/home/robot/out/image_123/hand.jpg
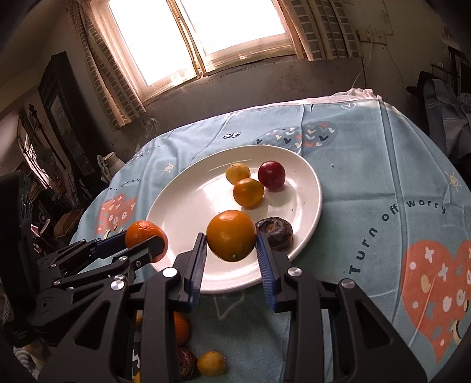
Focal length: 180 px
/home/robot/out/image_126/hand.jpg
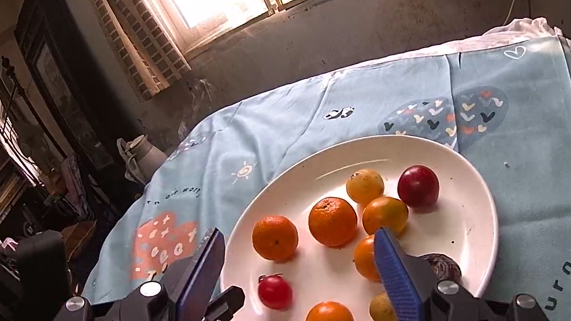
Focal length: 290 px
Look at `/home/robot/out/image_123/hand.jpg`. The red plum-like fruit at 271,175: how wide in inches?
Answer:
About 1.6 inches.
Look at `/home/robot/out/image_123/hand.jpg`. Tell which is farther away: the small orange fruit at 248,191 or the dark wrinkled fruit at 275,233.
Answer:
The farther one is the small orange fruit.
